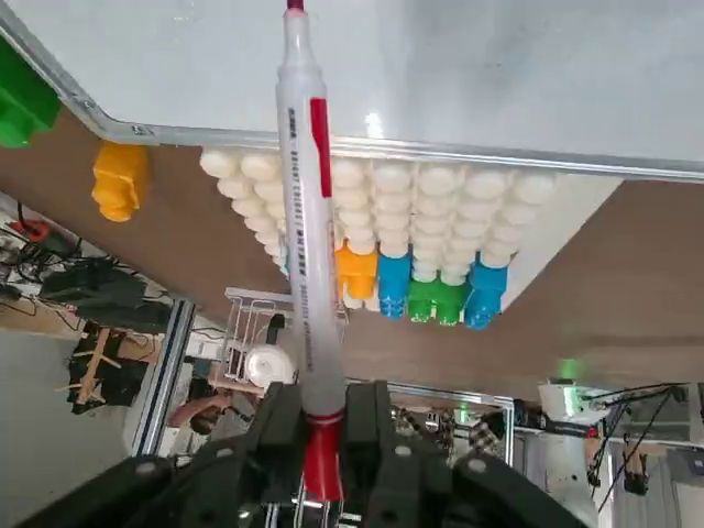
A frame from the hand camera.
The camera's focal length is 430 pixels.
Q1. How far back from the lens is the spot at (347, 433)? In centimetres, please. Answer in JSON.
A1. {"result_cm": 11.3}

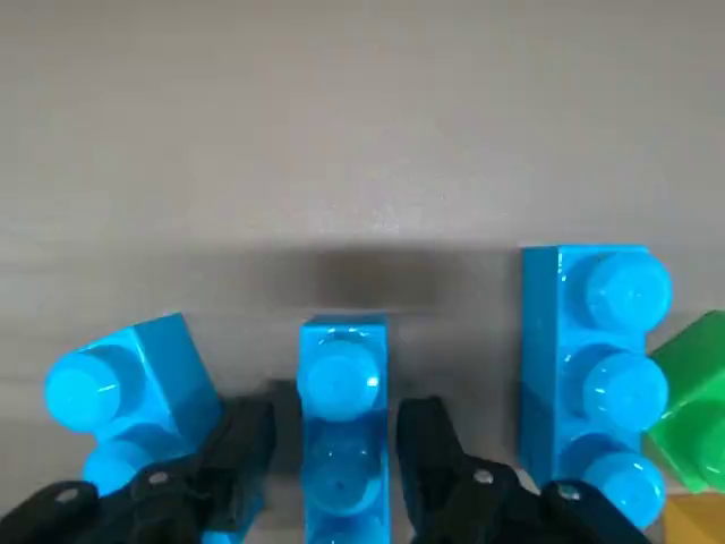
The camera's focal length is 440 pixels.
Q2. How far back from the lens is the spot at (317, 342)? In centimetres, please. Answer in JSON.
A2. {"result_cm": 15.1}

